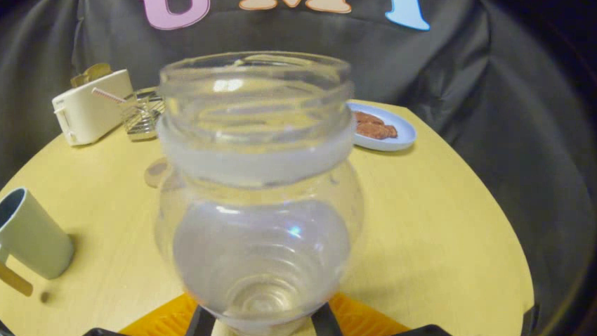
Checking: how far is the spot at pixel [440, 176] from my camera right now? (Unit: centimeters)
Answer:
Approx. 33.9 cm
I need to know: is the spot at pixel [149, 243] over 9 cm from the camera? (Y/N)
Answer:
Y
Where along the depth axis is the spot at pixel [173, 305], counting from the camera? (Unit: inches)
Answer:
Approx. 3.7 in
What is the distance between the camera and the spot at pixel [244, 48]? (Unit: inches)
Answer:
Approx. 25.2 in
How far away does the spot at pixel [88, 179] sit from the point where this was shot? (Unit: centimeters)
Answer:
Approx. 28.5 cm
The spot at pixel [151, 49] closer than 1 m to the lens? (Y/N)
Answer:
Y
